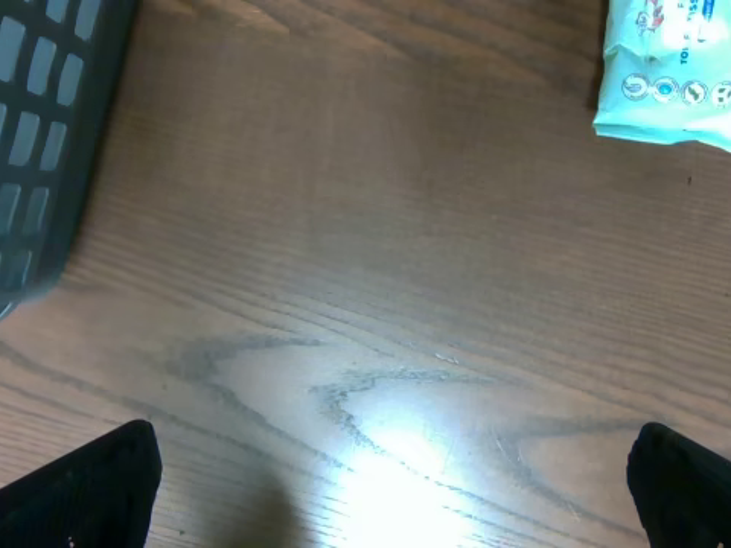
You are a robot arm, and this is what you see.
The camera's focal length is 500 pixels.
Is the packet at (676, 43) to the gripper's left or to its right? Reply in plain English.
In this image, the packet at (676, 43) sits on the gripper's right.
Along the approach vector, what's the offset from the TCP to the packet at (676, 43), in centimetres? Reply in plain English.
The fingertips would draw even with the packet at (676, 43) after a forward move of 21.4 cm.
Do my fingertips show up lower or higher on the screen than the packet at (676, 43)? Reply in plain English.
In the shot, the fingertips appear lower than the packet at (676, 43).
